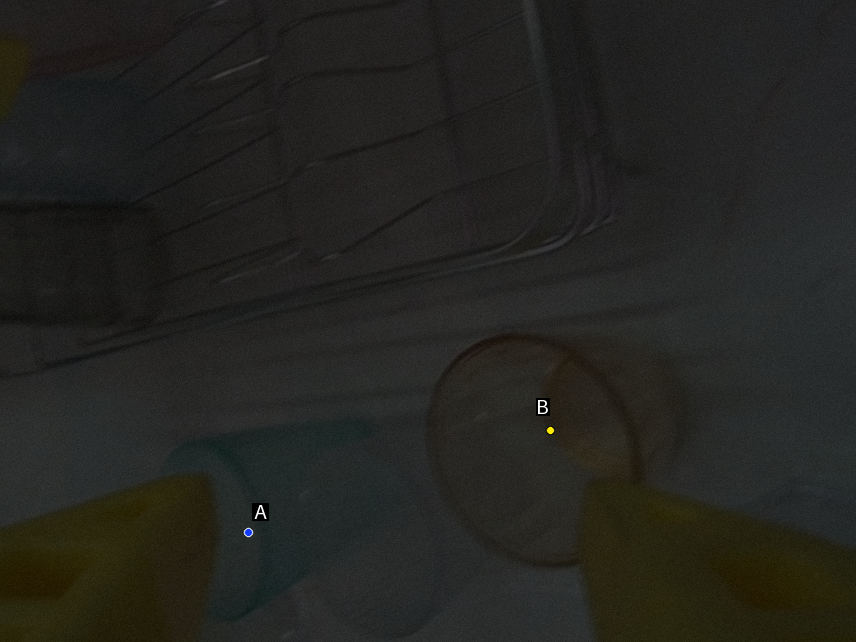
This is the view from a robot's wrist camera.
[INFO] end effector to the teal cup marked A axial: 4.7 in.
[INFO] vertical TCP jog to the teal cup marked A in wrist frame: Down: 5.6 in.
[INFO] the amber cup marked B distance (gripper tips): 7.9 in.
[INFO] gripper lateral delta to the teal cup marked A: Left: 2.3 in.
